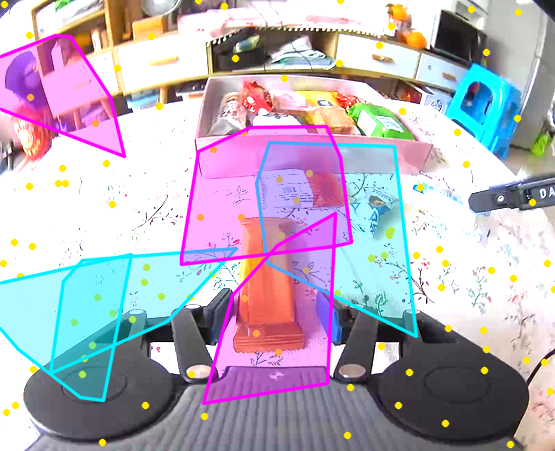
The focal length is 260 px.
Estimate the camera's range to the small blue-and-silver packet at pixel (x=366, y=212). Depth: 20.5 centimeters.
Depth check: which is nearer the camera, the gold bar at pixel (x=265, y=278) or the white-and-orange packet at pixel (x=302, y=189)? The gold bar is nearer.
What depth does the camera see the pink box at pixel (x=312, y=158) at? Roughly 23.4 centimeters.
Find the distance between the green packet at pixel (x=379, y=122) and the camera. Roughly 25.4 centimeters from the viewpoint.
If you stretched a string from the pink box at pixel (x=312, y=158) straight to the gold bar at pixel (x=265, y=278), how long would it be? About 13.3 centimeters, straight-line.
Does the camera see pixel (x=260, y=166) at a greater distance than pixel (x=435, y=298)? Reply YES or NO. YES
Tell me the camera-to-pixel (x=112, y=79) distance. About 75.2 centimeters.
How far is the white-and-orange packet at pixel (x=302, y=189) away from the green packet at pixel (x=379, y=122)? Approximately 13.6 centimeters.
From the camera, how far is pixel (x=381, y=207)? Its depth is about 20.8 centimeters.
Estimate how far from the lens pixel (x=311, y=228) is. Maybe 20.2 centimeters.
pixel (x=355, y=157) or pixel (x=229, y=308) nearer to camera Closer: pixel (x=229, y=308)
